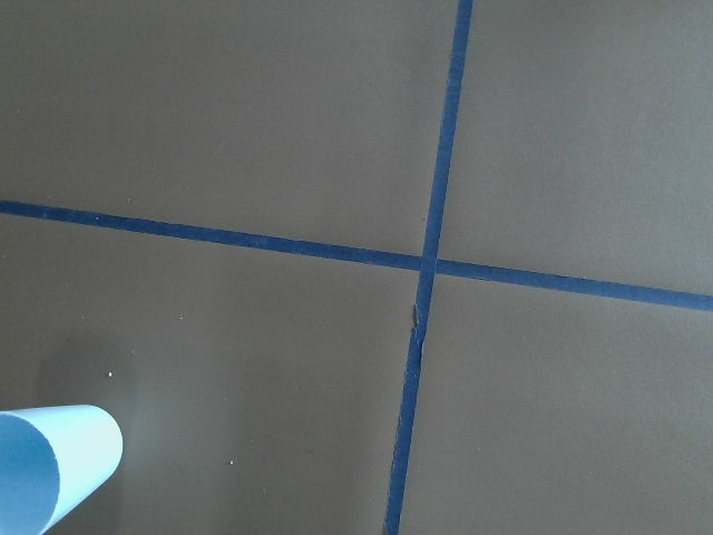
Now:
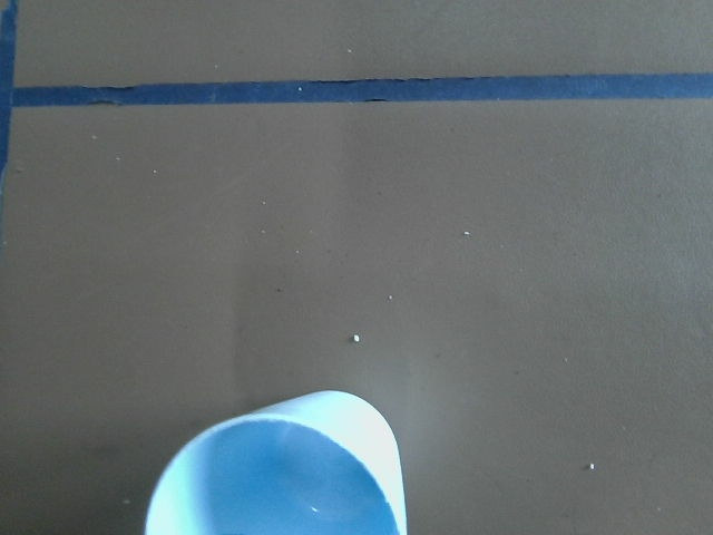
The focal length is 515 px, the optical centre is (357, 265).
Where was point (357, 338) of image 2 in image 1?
[110, 374]
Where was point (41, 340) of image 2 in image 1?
out of view
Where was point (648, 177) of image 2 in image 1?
[283, 297]
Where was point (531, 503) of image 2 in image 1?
[197, 482]
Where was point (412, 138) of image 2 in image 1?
[158, 257]
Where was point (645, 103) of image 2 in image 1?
[286, 255]
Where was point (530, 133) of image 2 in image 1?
[223, 263]
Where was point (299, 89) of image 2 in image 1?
[96, 218]
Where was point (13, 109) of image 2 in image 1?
out of view
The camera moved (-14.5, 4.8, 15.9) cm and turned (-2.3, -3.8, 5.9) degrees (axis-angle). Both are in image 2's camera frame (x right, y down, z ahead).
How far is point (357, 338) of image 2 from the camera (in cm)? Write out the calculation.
Match in image 1: (110, 374)
Lens distortion: small
Corrected for the turn = (110, 374) rotated by (2.3, 3.8, -5.9) degrees = (163, 372)
Parallax in x = 163 - 357 = -194 px
Pixels from centre = 163 - 357 = -194 px
Depth = (focal length * move right - pixels from centre * move ahead) / parallax = (515 * (-14.5) - (-194) * 15.9) / (-194) = (-7467.5 - (-3084.6)) / (-194) = -4382.9 / (-194) = 22.6 cm
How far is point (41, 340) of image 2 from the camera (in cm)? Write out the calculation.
Match in image 1: out of view, so can't triangulate
Estimated depth: about 25.3 cm
